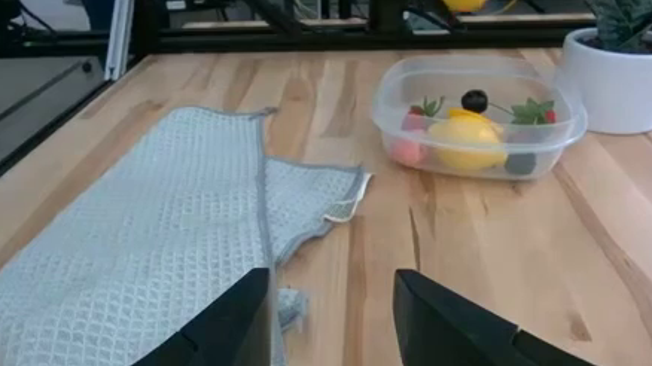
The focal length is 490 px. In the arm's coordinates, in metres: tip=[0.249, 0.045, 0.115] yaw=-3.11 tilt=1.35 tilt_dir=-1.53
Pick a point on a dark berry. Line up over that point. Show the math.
Dark berry: at (474, 98)
Spot straight below the gripper: below the image
Gap right in the image ≈ 0.152 m
Gap up in the image ≈ 0.364 m
Image right, in the arm's axes = (cos(yaw), sin(yaw)) = (cos(-3.11), sin(-3.11)) = (-1.000, -0.032)
Image up, in the arm's axes = (-sin(yaw), cos(yaw)) = (0.032, -1.000)
Move = gap right × image right + gap up × image up = 0.152 × (-1.000, -0.032) + 0.364 × (0.032, -1.000) = (-0.140, -0.369) m
New position = tip + move = (0.249, 0.045) + (-0.140, -0.369) = (0.109, -0.324) m
Distance to move = √((-0.140)² + (-0.369)²) = 0.395 m
Lined up before moving (within 0.02 m)? 0.395 ≥ 0.02, so no
